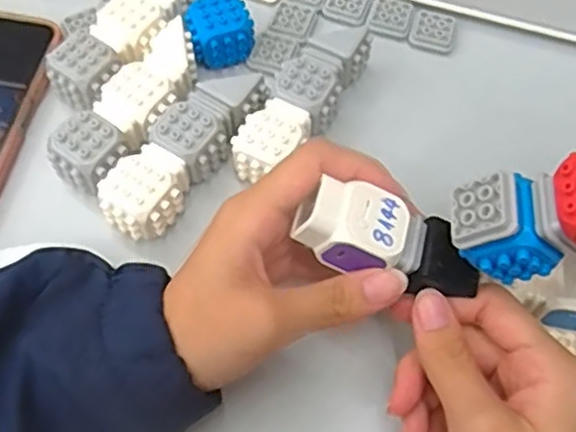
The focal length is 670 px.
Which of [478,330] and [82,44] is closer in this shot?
[478,330]

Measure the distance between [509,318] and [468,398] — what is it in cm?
4.0

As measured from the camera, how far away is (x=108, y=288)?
0.309 meters

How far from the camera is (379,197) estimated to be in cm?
28.1

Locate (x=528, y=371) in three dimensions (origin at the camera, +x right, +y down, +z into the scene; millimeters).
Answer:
(94, 61, 260)

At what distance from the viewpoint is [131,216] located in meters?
0.330

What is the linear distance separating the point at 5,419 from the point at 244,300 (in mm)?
102

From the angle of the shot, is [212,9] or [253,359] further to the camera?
[212,9]

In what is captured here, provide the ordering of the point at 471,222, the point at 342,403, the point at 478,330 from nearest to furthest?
the point at 471,222
the point at 478,330
the point at 342,403

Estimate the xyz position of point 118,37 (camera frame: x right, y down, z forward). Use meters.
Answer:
(-0.096, -0.102, 0.379)

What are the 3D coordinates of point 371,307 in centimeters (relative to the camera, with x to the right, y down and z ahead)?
(3.5, 3.8, 27.8)

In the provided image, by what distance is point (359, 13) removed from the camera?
42.3cm

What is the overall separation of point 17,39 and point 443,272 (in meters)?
0.288

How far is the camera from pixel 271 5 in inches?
16.69

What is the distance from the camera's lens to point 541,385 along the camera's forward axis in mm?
254

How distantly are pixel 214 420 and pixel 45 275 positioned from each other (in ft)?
0.337

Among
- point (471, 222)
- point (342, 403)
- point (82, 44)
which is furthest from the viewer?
point (82, 44)

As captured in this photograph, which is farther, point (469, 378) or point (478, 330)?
point (478, 330)

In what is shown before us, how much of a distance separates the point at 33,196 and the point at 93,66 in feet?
0.258

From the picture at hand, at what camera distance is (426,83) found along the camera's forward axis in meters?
0.408

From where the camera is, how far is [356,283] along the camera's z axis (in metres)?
0.279

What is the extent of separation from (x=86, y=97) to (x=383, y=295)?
20.3 cm

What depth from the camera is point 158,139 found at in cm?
34.9
